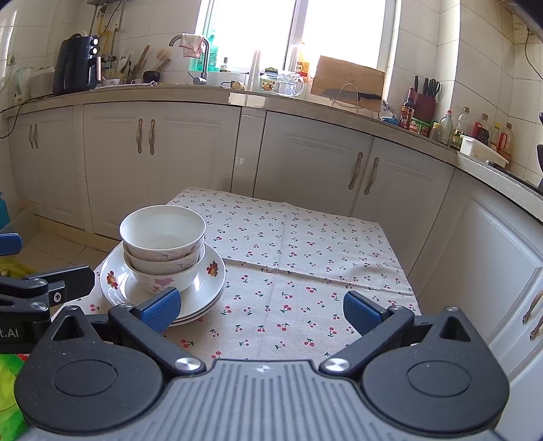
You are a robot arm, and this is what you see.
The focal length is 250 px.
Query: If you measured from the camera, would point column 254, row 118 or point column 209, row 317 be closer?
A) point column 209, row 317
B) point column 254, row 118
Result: A
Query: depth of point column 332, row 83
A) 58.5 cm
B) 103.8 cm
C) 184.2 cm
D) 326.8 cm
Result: B
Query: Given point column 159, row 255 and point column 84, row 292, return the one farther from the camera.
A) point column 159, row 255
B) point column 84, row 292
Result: A
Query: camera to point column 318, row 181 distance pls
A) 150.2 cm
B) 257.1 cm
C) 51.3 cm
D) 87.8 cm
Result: D
